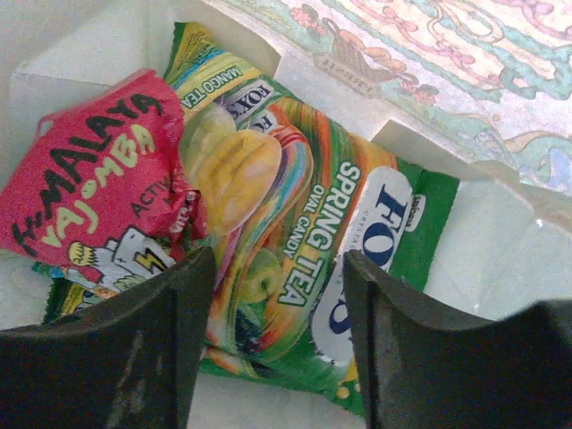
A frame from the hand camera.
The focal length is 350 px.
Can you tell me which is farther away, the surface at (150, 198) or the surface at (182, 149)?
The farther one is the surface at (182, 149).
How far is the surface at (340, 336) from me, looking through this camera, in centimetres?
That's 14.9 cm.
What is the depth value of the surface at (289, 225), in centimetres?
Maybe 15.0 cm.
What is the depth value of the surface at (302, 245), in centimetres?
Around 15.0 cm.
Guess how far the surface at (213, 389) is from the lens. (in centimetres)
16.8 cm or so.
What's the distance from my viewpoint to the surface at (21, 307), in centimetres?
Around 15.3 cm.
